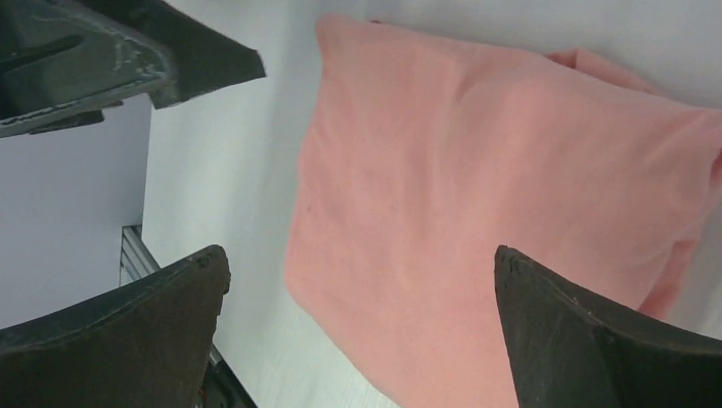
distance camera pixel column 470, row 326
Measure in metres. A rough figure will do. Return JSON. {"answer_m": 0.22}
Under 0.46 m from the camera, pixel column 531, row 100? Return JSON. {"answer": true}
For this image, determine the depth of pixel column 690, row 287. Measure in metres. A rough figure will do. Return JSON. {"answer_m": 0.19}
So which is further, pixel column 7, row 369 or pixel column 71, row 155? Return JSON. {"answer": "pixel column 71, row 155"}
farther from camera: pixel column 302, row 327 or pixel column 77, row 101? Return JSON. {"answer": "pixel column 302, row 327"}
